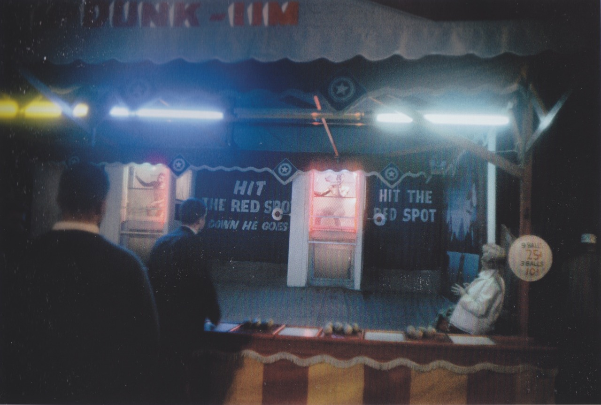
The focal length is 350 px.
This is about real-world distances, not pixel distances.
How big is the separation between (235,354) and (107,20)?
3463mm

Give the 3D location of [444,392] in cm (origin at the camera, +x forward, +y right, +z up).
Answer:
(347, 142, -187)

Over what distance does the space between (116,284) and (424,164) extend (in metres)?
4.70

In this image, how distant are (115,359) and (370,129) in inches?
196

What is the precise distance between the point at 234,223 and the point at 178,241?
5.64 meters

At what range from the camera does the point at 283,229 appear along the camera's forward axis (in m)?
8.86

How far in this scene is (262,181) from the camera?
351 inches

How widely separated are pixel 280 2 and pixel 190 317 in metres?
3.02

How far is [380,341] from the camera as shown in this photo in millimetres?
3521

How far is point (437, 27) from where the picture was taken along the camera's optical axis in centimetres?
309

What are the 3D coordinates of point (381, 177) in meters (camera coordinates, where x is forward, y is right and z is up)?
(5.53, 1.27, 0.39)

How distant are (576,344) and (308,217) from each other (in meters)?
5.89

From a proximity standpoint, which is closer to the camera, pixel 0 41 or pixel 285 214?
pixel 0 41

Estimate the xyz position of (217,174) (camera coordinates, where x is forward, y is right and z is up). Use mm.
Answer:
(9016, -2123, 728)

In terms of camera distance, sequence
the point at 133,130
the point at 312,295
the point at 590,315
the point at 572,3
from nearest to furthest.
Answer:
the point at 572,3, the point at 590,315, the point at 133,130, the point at 312,295

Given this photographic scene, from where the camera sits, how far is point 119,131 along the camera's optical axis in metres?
5.38

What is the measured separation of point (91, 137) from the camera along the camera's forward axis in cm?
515

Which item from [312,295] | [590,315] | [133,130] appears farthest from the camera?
[312,295]

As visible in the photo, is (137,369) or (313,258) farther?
(313,258)

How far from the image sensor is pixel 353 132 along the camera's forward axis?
588cm

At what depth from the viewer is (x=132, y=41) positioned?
329 centimetres

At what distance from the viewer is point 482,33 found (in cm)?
305

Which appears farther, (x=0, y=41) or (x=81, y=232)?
(x=0, y=41)
